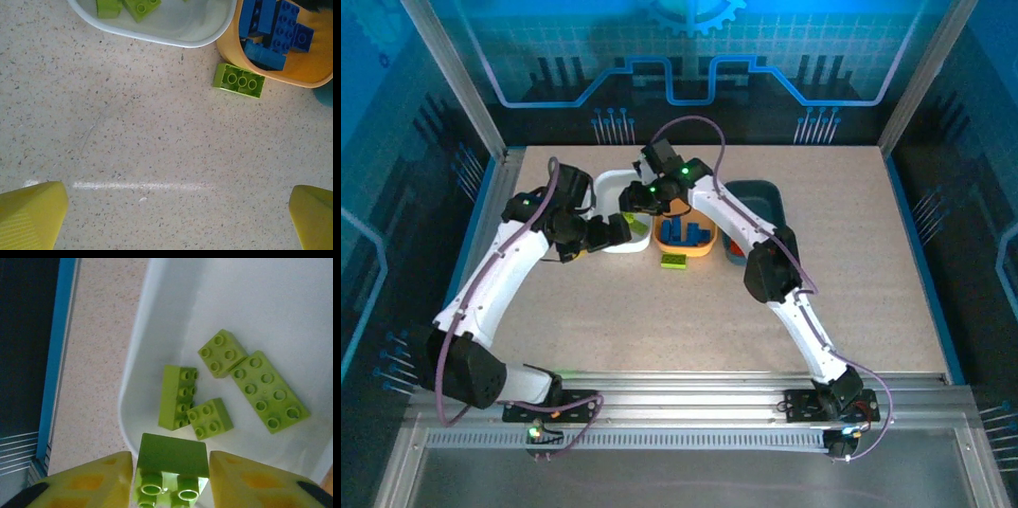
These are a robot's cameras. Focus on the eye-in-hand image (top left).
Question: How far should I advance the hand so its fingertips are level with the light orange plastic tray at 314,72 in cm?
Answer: 22.4 centimetres

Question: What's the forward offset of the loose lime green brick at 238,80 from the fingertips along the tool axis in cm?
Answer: 21.2 centimetres

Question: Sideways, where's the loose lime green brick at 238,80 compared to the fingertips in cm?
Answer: right by 7.8 centimetres

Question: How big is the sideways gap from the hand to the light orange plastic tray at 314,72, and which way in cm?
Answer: right by 18.0 centimetres

